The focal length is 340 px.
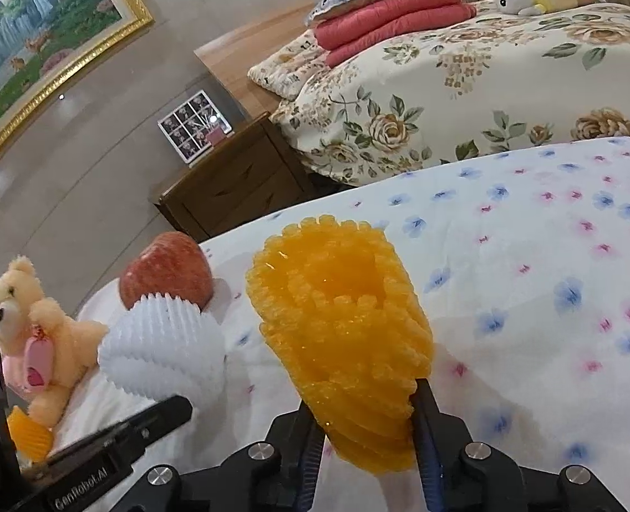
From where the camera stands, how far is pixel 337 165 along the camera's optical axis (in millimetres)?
1219

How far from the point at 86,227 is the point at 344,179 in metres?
1.142

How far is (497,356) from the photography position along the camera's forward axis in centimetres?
12.2

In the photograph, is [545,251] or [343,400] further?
[545,251]

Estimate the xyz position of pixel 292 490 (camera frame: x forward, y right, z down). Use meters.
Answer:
(0.063, -0.007, 0.051)

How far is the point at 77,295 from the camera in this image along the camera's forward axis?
129.5cm

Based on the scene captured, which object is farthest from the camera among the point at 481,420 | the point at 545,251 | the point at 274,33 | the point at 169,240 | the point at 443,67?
the point at 274,33

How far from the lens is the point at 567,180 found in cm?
17.3

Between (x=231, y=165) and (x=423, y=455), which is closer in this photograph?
(x=423, y=455)

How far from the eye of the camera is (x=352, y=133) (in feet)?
3.507

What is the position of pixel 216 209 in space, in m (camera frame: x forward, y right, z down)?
(1.230, -0.370, -0.175)

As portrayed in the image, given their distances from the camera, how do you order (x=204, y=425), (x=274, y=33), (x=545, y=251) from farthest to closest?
(x=274, y=33)
(x=204, y=425)
(x=545, y=251)

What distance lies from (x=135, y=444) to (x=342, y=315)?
140 mm

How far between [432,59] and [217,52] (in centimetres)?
105.9

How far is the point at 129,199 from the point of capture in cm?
137.3

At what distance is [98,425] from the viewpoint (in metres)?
0.267

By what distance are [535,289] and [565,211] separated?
62 millimetres

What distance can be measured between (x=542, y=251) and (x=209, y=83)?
167.7 cm

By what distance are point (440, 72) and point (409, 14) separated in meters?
0.441

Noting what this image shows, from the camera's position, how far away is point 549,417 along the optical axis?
9.0 centimetres

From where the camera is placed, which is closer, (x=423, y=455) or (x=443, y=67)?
(x=423, y=455)

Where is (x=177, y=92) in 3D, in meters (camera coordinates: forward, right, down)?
(1.381, -0.663, -0.774)

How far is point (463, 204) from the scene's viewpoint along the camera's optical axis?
208 millimetres
